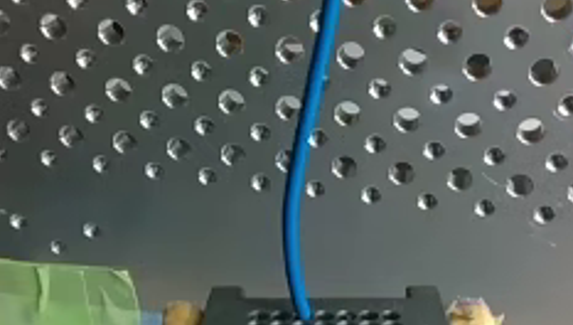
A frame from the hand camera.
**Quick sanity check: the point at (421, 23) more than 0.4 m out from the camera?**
no

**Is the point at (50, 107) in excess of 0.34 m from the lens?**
no

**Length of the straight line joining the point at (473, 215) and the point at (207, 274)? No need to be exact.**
Estimated: 0.11 m.

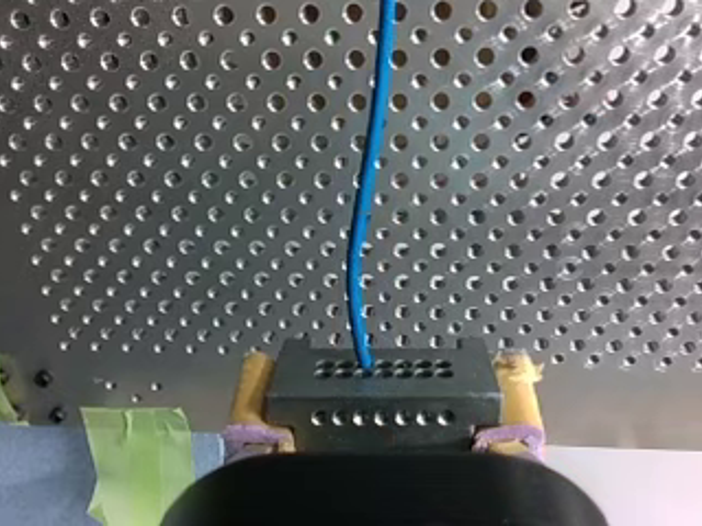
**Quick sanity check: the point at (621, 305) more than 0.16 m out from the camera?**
yes

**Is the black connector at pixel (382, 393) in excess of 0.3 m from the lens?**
no

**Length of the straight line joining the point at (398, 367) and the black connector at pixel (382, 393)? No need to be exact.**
Estimated: 0.01 m.

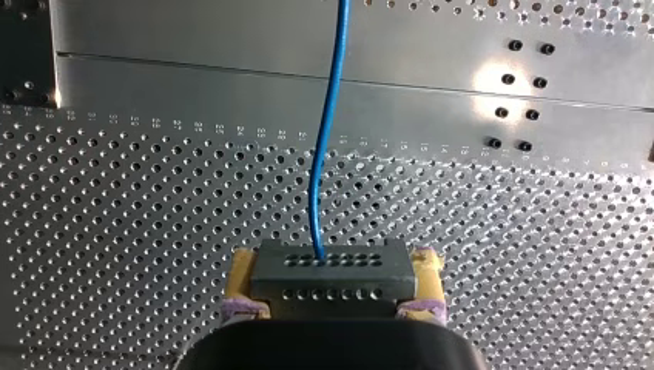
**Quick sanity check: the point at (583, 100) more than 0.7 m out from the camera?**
no

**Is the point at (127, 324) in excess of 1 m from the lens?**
no

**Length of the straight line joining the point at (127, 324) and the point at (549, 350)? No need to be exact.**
Estimated: 0.47 m.

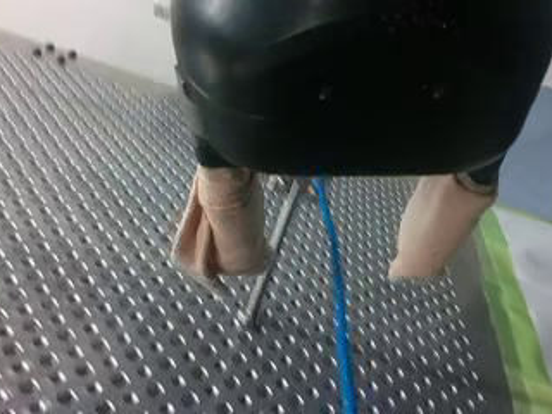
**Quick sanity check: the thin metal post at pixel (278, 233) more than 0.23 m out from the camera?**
yes

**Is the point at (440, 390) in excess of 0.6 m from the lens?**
no

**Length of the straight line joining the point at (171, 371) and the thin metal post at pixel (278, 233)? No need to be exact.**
Estimated: 0.10 m.

